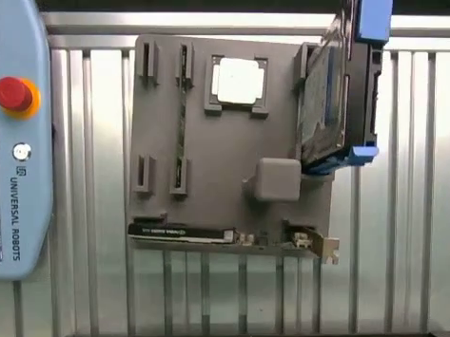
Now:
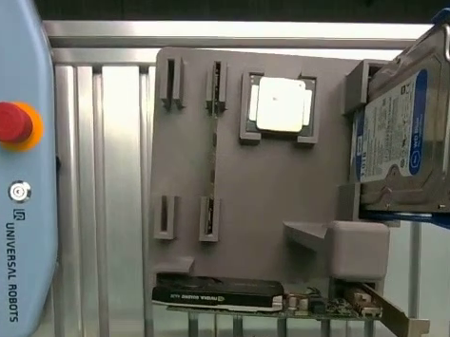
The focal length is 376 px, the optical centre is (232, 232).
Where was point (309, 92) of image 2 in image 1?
[262, 71]
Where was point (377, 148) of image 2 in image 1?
[310, 113]
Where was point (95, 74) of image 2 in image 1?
[85, 57]
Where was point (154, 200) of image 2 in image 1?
[133, 160]
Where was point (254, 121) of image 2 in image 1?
[216, 95]
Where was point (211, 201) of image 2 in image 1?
[179, 160]
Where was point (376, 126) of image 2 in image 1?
[310, 96]
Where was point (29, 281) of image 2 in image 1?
[29, 226]
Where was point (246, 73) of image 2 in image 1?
[209, 55]
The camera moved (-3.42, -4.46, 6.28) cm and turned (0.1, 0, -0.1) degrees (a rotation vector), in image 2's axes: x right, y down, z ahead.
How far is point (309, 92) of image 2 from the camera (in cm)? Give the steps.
Match in image 1: (262, 71)
Lens distortion: small
Without the rotation = (262, 71) rotated by (-0.1, 0, 0.1) degrees = (262, 72)
Parallax in x = 262 - 309 = -47 px
Pixels from centre = 262 - 232 = 30 px
Depth = (focal length × move right - pixels from centre × move ahead) / parallax = (376 × (-3.42) - 30 × 6.28) / (-47) = (-1285.92 - 188.4) / (-47) = -1474.32 / (-47) = 31.4 cm
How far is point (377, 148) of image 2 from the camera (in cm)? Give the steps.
Match in image 1: (310, 113)
Lens distortion: small
Without the rotation = (310, 113) rotated by (-0.1, 0, 0.1) degrees = (310, 114)
Parallax in x = 310 - 377 = -67 px
Pixels from centre = 310 - 232 = 78 px
Depth = (focal length × move right - pixels from centre × move ahead) / parallax = (376 × (-3.42) - 78 × 6.28) / (-67) = (-1285.92 - 489.84) / (-67) = -1775.76 / (-67) = 26.5 cm
